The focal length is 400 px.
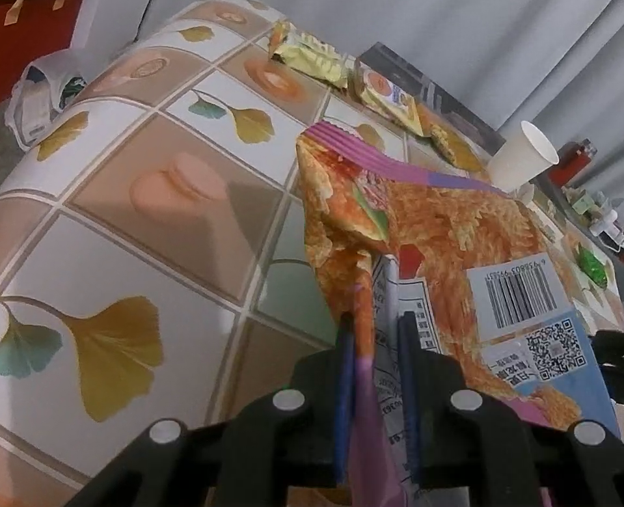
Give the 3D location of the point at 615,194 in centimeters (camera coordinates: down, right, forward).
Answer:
(-21.3, 115.1, 119.9)

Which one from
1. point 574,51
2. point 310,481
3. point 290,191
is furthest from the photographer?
point 574,51

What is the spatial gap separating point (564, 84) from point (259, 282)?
1.09 meters

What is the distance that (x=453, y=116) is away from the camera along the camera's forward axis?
32.22 inches

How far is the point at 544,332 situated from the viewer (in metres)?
0.12

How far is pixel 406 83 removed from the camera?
78.2cm

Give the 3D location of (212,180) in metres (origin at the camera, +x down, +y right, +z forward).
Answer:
(-0.040, -0.057, 0.218)

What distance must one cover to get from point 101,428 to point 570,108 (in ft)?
4.17

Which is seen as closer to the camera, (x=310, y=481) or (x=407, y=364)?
(x=310, y=481)

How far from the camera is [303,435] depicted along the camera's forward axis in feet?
0.24

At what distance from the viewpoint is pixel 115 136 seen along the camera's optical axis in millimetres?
197

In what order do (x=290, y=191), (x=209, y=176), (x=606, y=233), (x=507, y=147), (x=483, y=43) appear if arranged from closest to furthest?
1. (x=209, y=176)
2. (x=290, y=191)
3. (x=507, y=147)
4. (x=483, y=43)
5. (x=606, y=233)

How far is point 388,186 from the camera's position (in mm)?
142

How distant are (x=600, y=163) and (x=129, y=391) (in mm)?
1571

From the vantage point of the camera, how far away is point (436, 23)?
92.9 centimetres

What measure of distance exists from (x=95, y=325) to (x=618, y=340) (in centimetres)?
25.6

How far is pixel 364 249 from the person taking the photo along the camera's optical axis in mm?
124

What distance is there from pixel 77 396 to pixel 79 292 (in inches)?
1.64

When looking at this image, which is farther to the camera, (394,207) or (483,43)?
(483,43)

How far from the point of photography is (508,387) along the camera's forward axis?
0.373ft

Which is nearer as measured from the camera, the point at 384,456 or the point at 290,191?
the point at 384,456

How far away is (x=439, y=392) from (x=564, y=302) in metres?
0.09

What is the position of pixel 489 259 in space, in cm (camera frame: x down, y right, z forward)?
(0.3, 6.6, 13.9)
